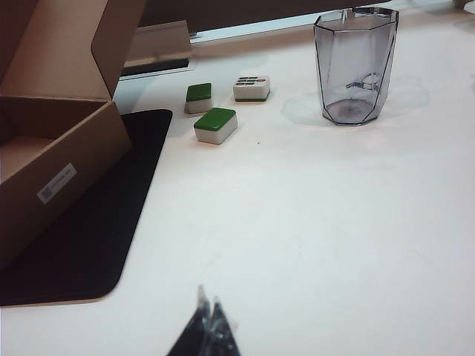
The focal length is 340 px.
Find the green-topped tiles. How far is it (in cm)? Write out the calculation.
Location: (215, 124)
Endpoints: (199, 140), (233, 109)
Span in the image = √((233 − 199)² + (140 − 109)²) = 46 px
Real span ≈ 5.3 cm
Distance = focal length × real span ÷ span in the image = 340 × 5.3 ÷ 46 = 39.2 cm
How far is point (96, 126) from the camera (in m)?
0.34
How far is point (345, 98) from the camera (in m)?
0.35
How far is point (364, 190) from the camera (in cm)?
28.7
